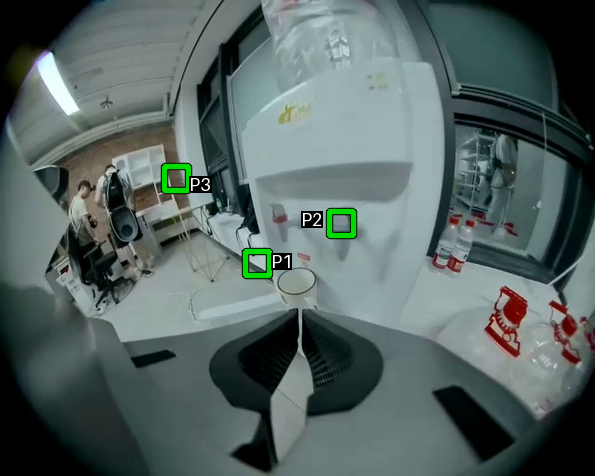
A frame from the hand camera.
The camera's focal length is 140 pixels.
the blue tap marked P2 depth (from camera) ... 16.4 cm.
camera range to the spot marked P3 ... 240.4 cm.
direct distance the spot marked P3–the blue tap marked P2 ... 392.6 cm.
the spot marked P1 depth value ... 124.5 cm.
